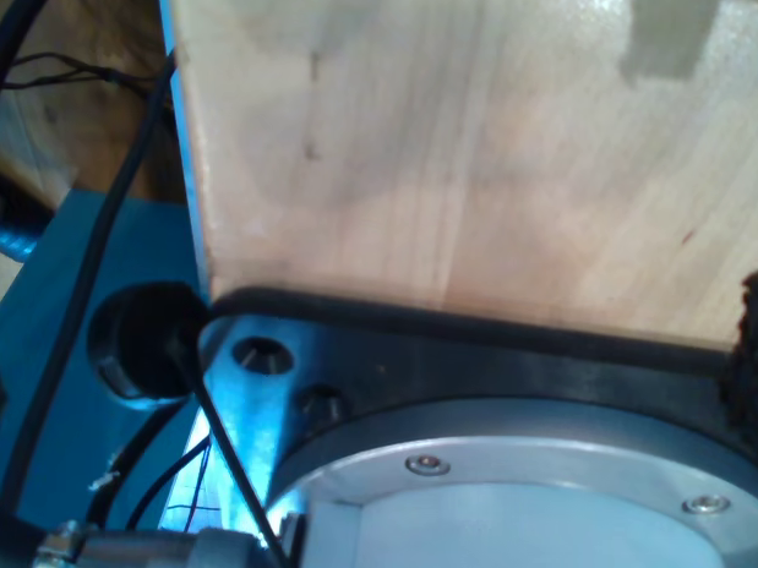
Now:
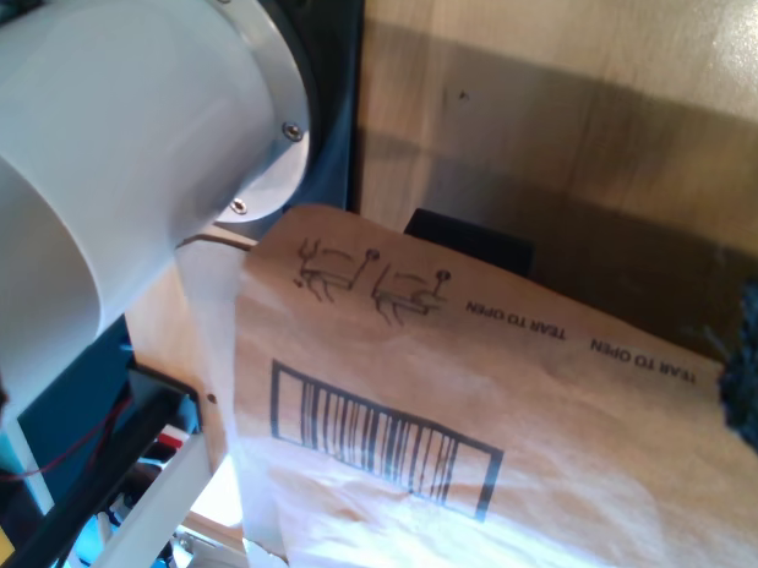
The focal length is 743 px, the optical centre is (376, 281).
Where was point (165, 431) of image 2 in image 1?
out of view
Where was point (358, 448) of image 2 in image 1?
out of view
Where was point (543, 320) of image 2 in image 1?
out of view
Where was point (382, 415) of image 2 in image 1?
out of view
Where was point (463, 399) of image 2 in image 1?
out of view
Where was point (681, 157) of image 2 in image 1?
out of view
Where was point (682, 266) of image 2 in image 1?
out of view
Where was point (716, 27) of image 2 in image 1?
out of view
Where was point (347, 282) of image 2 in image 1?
out of view
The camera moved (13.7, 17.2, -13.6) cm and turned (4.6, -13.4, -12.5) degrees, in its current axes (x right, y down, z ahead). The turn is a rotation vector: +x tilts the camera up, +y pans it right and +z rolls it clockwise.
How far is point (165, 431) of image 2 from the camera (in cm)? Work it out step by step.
Same point in image 1: out of view, so can't triangulate
Estimated depth ~ 50.6 cm
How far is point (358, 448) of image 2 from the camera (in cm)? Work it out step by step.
Same point in image 1: out of view, so can't triangulate
Estimated depth ~ 23.2 cm
